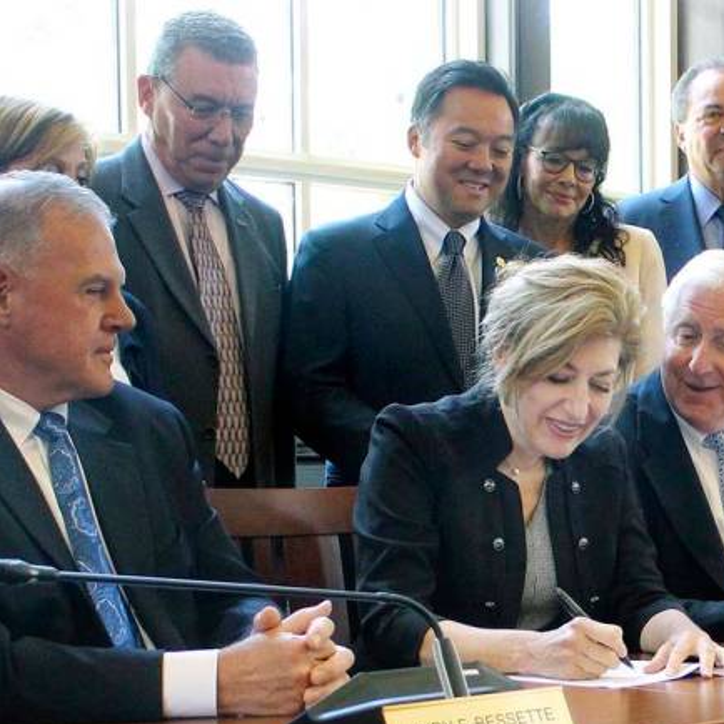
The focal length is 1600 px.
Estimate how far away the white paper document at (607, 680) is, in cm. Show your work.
Opposite edges: (512, 680), (699, 663)
True span: about 23.4 cm
Apparent span = sqrt((699 - 512)^2 + (680 - 663)^2) = 188 px
Distance from the camera = focal length * true span / apparent span = 1600 * 23.4 / 188 = 199.1 cm
